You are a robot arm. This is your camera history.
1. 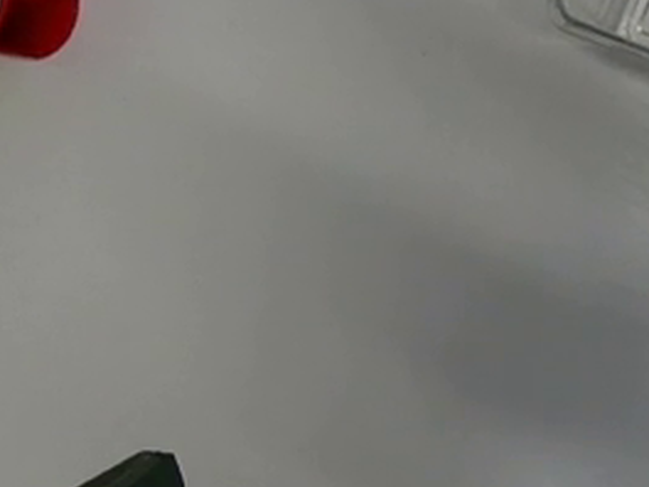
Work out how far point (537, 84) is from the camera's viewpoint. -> The depth is 274 millimeters.
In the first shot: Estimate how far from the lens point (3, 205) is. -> Maybe 353 millimeters.
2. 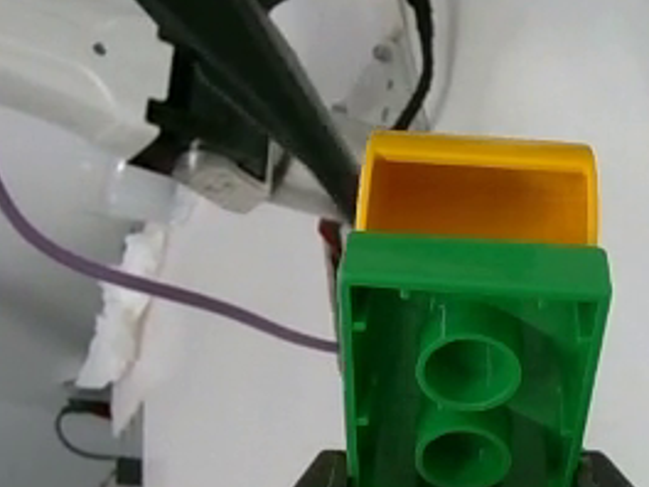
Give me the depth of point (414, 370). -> About 124 millimeters from the camera.
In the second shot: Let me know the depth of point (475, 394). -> It's 119 millimeters away.
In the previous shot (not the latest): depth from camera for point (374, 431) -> I'd say 301 millimeters.
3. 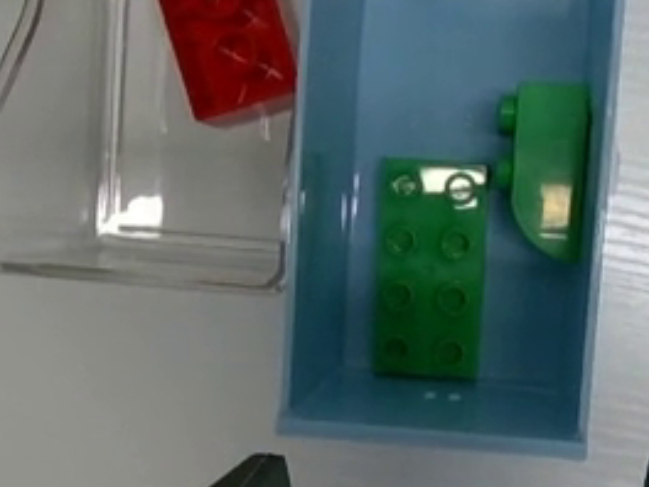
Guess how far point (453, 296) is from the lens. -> 282 millimeters or so.
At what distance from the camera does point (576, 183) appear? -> Close to 254 millimeters.
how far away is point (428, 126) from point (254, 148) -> 54 millimeters
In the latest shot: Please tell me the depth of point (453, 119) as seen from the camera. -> Roughly 292 millimeters.
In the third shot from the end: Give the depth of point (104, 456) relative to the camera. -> Maybe 344 millimeters.
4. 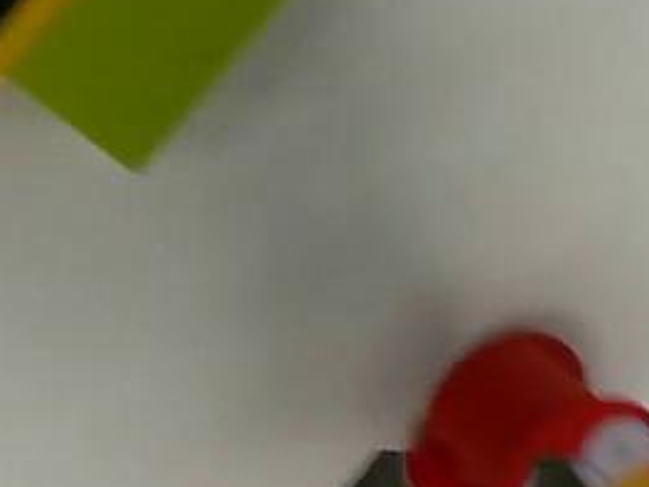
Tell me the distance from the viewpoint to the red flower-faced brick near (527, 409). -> The camera is 170 millimeters from the red flower-faced brick near (527, 409).
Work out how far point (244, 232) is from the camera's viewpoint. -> About 170 millimeters.
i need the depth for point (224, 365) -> Roughly 177 millimeters.
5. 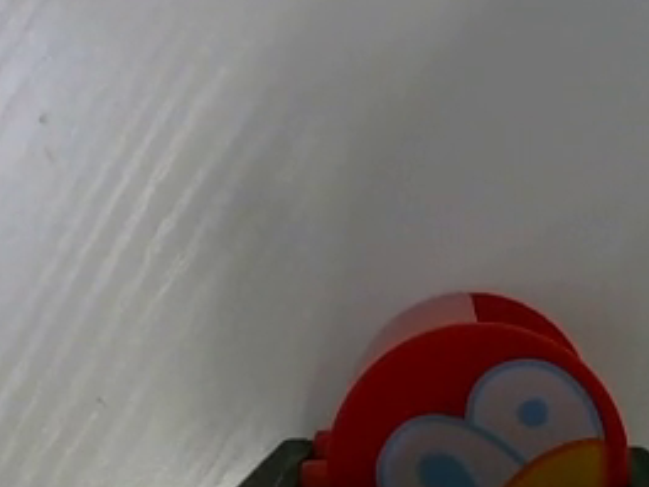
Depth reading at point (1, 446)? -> Approximately 160 millimeters.
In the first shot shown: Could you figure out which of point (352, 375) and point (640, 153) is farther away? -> Point (352, 375) is further away.
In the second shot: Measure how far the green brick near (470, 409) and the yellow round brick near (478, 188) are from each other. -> That's roughly 33 millimeters.
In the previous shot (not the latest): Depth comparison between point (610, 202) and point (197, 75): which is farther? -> It would be point (610, 202).
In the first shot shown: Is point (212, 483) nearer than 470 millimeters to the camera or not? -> yes
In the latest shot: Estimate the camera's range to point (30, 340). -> 158 millimeters from the camera.
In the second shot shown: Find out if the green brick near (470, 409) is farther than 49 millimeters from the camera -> yes
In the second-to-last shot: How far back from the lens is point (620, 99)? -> I'd estimate 185 millimeters.
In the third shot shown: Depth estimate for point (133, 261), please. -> Somewhere near 315 millimeters.
